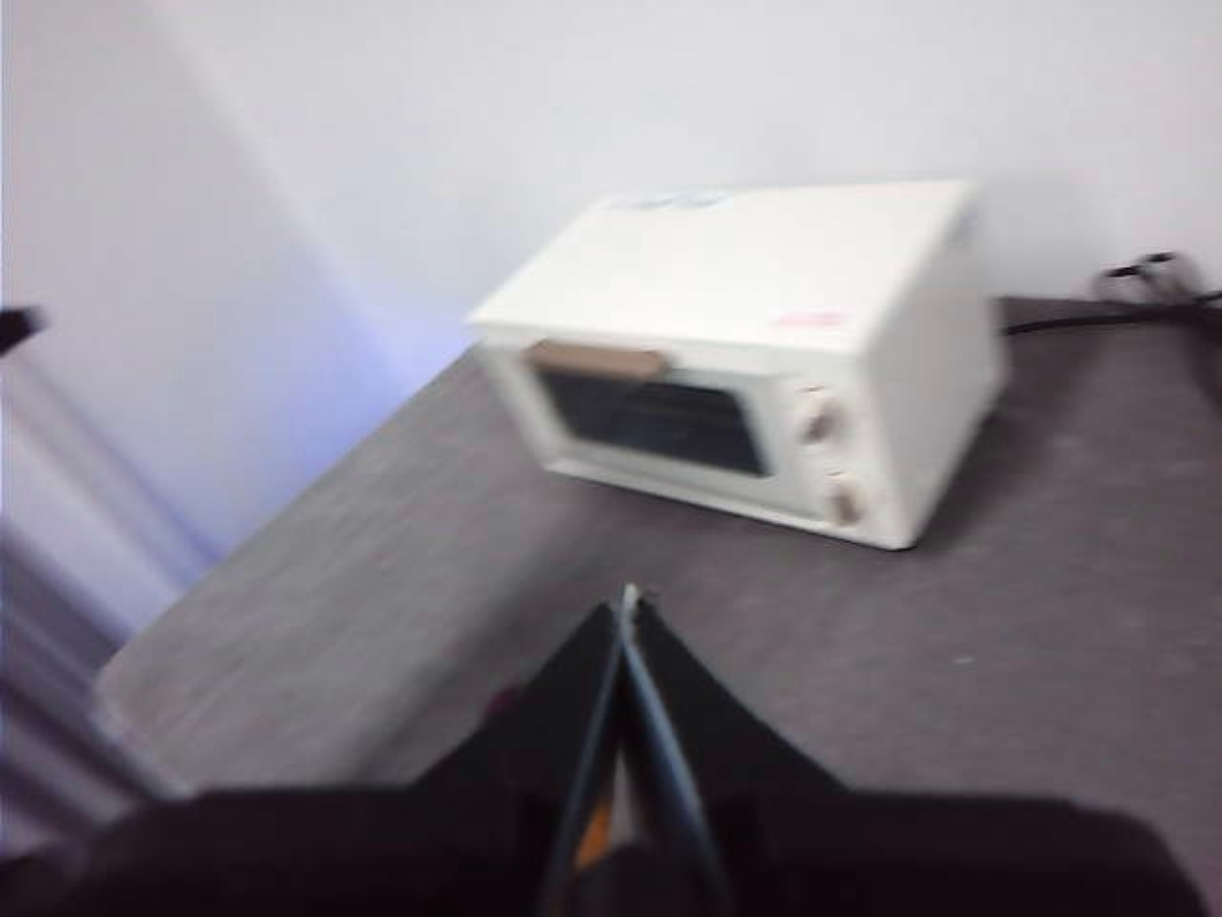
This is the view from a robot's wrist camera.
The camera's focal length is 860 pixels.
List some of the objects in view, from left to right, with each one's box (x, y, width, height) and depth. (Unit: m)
white toaster oven: [468, 181, 536, 367], 0.522 m
black cable: [1002, 252, 220, 159], 0.716 m

